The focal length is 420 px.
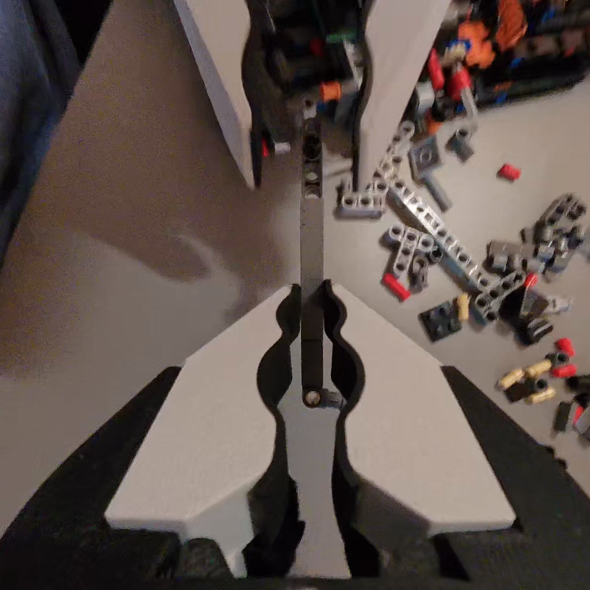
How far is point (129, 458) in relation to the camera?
0.072m

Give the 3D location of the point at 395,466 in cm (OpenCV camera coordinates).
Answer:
(1.8, 3.0, 6.9)

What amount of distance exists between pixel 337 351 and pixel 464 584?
0.194ft

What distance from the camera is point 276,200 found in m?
0.210

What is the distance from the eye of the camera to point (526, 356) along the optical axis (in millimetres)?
205

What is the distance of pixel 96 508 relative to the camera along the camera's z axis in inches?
2.50

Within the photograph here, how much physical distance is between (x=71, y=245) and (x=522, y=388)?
22.4 cm

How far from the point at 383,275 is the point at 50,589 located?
178mm

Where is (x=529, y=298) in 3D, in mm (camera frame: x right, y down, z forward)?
(115, 3, 197)

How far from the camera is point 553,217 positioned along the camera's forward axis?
21.3cm

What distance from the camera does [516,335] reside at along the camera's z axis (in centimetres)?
20.6

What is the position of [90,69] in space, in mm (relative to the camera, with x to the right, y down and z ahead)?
(-97, -106, 214)

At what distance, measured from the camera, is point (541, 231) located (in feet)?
0.694

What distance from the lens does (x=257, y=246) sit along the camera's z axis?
0.671 ft

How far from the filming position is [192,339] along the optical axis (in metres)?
0.193
